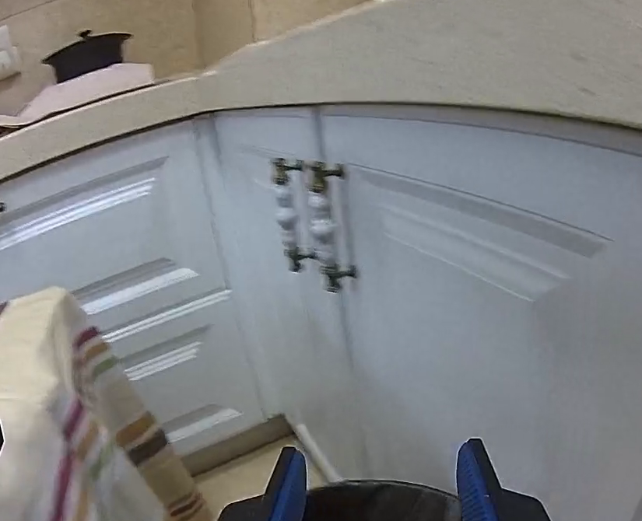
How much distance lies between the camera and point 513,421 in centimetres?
27.2

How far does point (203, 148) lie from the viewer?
75.8cm

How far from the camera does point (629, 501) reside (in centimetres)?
19.1

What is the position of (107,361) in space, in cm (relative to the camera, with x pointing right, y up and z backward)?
(-23.6, -10.1, -47.9)

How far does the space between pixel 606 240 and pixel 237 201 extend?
620 millimetres

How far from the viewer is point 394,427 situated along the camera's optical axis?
0.452 m

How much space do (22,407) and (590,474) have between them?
1.146 feet

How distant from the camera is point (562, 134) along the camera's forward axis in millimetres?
185

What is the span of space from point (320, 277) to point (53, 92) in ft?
2.204

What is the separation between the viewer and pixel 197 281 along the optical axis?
0.825 metres

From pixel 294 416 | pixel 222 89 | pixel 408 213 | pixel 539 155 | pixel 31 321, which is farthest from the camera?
pixel 294 416

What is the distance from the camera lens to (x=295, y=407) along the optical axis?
2.789 feet

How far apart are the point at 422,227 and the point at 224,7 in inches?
33.13

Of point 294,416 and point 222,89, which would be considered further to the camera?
point 294,416

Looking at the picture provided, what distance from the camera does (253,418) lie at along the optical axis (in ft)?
3.161

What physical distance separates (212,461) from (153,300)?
1.290 ft

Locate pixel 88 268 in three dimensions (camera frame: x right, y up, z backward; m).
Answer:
(-0.386, 0.000, -0.727)

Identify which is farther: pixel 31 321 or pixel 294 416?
pixel 294 416

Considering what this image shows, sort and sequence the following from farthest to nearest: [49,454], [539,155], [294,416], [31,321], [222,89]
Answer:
[294,416]
[222,89]
[31,321]
[49,454]
[539,155]

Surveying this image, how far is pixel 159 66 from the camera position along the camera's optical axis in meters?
1.179

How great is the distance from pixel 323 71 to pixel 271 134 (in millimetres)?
212

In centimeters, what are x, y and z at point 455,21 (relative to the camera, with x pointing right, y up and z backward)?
(5.5, 10.8, -18.7)

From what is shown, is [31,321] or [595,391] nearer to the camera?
[595,391]
